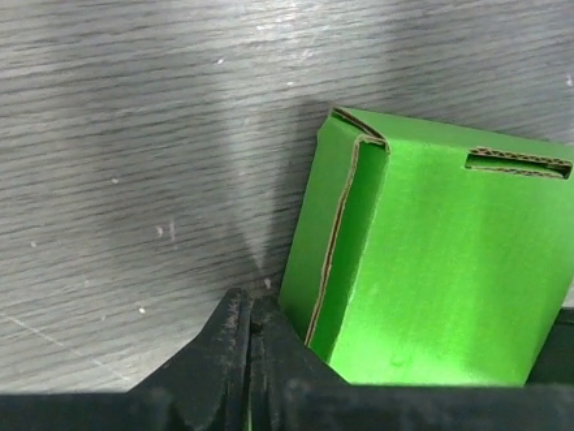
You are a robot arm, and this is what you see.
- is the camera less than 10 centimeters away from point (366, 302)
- No
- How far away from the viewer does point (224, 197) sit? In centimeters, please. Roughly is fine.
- ~14 centimeters
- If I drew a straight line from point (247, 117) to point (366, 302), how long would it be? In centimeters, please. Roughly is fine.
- ~5 centimeters
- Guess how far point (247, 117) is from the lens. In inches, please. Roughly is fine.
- ~5 inches
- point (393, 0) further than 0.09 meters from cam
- Yes
